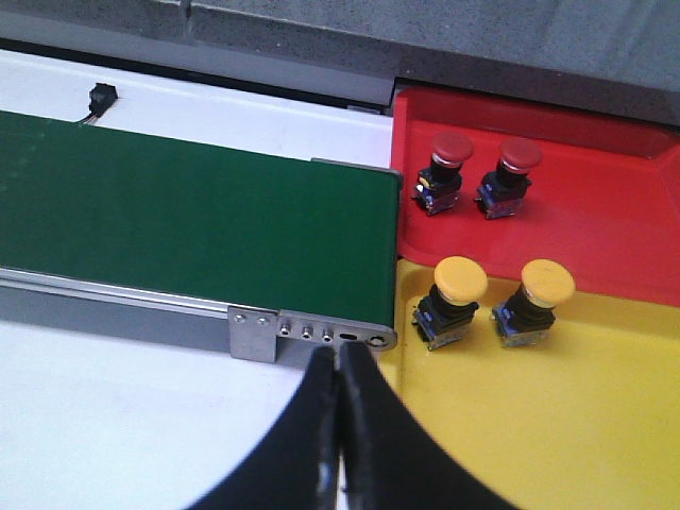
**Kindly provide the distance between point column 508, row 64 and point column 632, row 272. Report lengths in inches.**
9.1

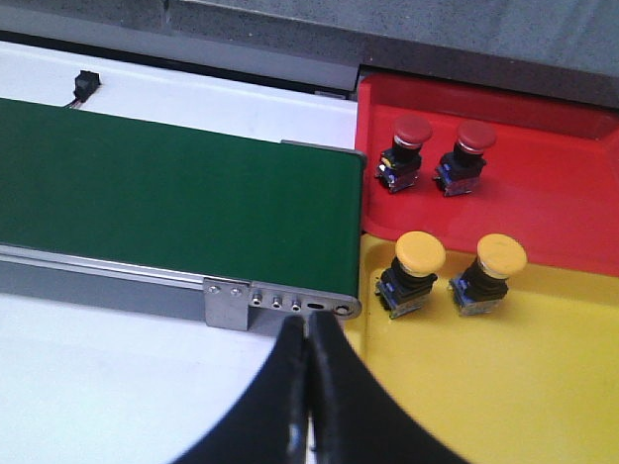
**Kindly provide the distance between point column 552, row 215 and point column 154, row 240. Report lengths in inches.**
15.5

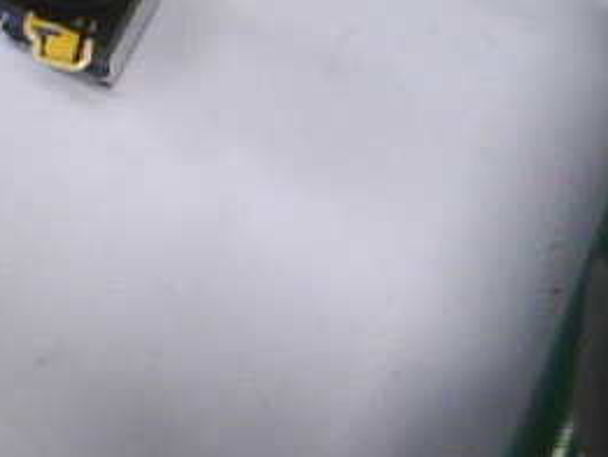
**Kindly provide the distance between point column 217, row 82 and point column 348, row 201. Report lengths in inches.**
1.7

